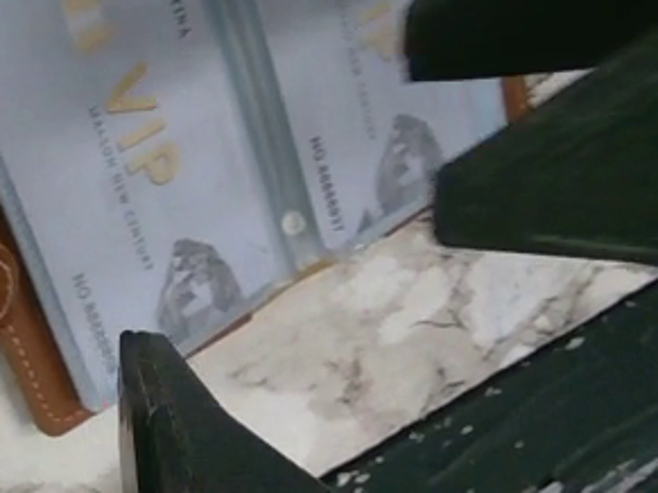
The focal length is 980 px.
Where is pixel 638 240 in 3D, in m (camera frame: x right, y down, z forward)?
(0.042, -0.001, 0.153)

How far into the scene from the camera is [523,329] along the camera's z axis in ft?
1.03

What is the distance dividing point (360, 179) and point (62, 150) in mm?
80

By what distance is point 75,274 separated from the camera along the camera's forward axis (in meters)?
0.20

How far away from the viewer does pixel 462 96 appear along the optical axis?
25.8 cm

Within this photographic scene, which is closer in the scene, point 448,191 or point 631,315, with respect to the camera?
point 448,191

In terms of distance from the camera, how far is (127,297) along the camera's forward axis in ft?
0.68

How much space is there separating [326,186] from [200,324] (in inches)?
1.75

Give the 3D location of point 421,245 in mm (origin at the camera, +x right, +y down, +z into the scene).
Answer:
(23, 0, 278)

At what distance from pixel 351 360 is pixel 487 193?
13.2 cm

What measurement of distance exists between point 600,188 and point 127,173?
9.5 cm

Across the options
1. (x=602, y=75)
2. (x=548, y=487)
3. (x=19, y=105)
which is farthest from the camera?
(x=548, y=487)

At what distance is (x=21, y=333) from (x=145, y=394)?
9.3cm

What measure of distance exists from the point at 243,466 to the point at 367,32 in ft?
0.52

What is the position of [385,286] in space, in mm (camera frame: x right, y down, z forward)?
(14, 10, 274)

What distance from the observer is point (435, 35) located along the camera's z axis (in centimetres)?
18.2

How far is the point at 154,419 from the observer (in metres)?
0.10

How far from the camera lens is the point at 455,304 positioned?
0.29 meters

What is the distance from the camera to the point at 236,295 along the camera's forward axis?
22.7 cm

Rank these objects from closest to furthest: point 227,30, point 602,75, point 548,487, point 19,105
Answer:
point 602,75
point 19,105
point 227,30
point 548,487

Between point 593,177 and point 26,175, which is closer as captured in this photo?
point 593,177

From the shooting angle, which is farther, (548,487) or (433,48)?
(548,487)

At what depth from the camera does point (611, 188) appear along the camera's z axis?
0.15 m
